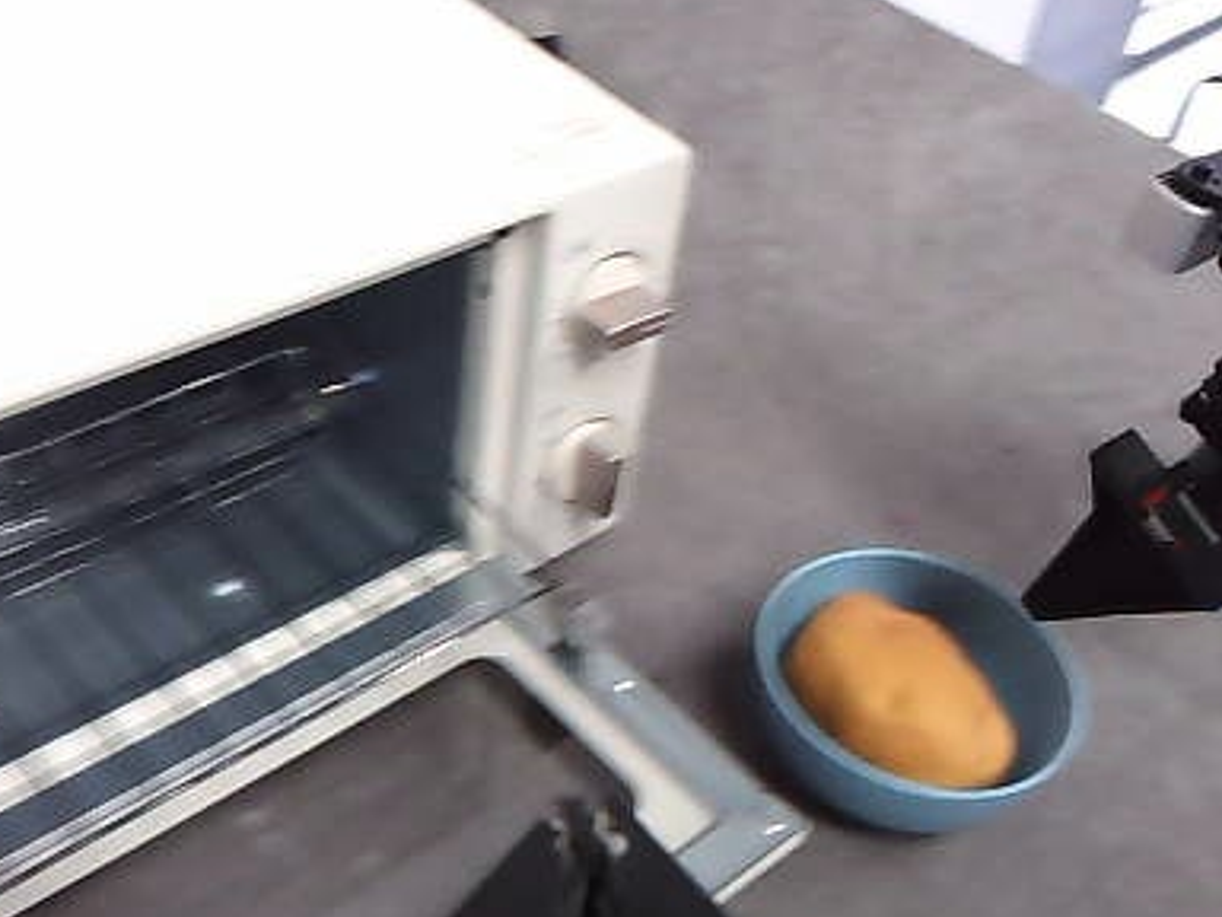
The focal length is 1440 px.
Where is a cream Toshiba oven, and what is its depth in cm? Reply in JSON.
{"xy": [100, 374], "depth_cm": 37.4}
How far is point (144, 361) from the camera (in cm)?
38.5
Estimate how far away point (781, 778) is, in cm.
56.3
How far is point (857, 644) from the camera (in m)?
0.541
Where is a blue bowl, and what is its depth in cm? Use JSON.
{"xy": [1032, 676], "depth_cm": 55.1}
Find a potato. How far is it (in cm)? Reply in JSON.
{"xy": [876, 670], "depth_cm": 53.4}
